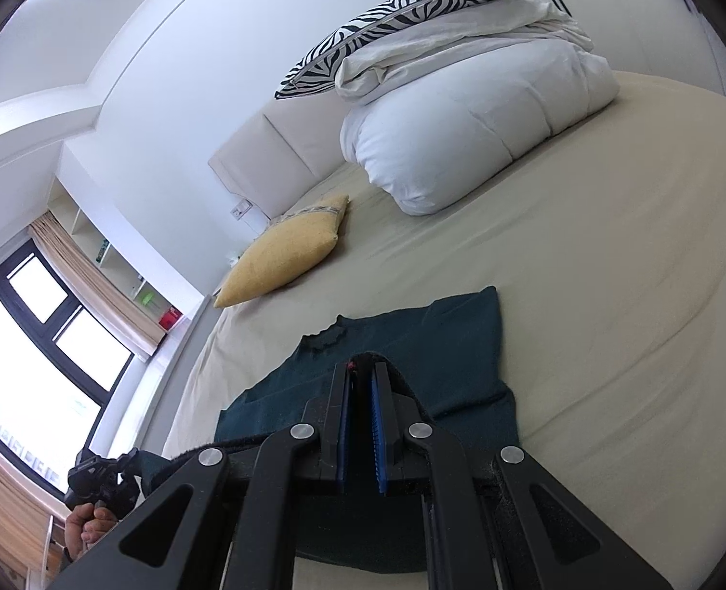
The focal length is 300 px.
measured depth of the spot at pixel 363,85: 20.3in
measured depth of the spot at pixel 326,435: 3.0in
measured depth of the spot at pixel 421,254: 21.2in
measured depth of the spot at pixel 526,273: 13.7in
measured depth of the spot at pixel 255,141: 66.9in
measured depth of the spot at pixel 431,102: 19.4in
